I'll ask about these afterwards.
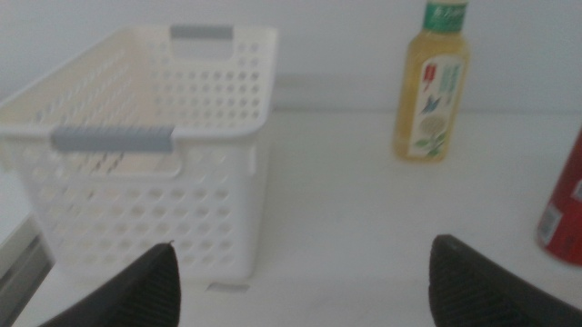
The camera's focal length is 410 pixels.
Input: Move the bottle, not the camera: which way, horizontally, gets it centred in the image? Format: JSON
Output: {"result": "left"}
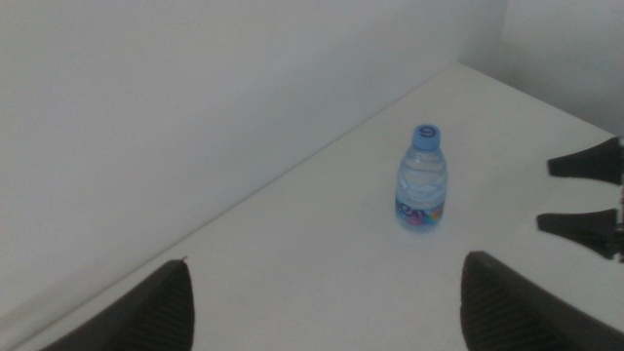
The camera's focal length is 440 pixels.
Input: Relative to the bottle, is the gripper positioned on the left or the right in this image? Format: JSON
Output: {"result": "left"}
